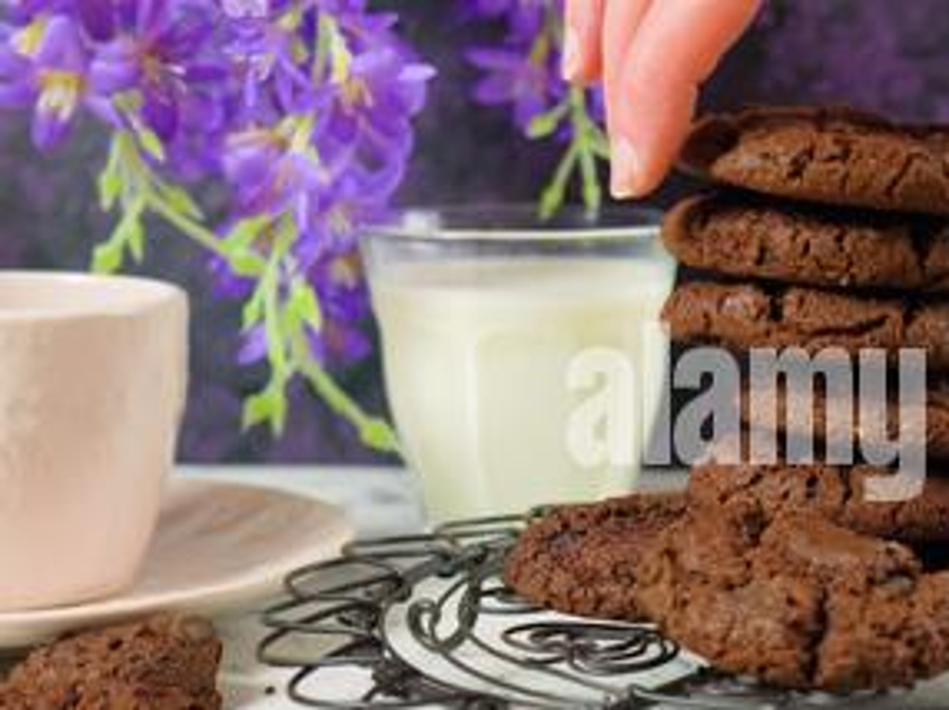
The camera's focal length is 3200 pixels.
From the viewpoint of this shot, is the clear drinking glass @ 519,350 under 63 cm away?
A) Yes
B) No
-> B
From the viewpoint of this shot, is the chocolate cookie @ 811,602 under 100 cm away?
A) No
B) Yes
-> B
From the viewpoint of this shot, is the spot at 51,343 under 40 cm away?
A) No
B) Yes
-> A
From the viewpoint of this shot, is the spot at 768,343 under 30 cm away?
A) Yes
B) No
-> B
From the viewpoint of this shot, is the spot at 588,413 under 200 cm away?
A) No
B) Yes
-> B
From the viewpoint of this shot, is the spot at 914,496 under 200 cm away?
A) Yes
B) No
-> A
